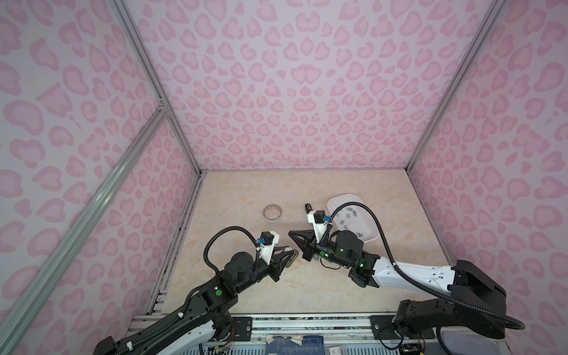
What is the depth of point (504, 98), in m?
0.72
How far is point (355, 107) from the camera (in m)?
0.99
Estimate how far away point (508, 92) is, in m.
0.71
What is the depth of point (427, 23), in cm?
75.9
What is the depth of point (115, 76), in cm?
71.7
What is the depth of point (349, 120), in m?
1.04
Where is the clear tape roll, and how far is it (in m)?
(272, 212), 1.055 m
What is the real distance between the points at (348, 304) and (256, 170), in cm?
80.6
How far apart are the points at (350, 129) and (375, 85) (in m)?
0.22
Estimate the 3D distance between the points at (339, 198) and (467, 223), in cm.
50.8
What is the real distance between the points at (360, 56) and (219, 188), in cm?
88.0
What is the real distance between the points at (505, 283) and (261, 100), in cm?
111.2
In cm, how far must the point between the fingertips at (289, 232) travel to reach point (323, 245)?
13.4
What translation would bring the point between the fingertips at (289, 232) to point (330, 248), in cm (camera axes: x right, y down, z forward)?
11.9, 3.2, -7.6
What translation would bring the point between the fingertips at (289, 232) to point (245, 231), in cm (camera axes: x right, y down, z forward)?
-11.7, -2.7, -12.3
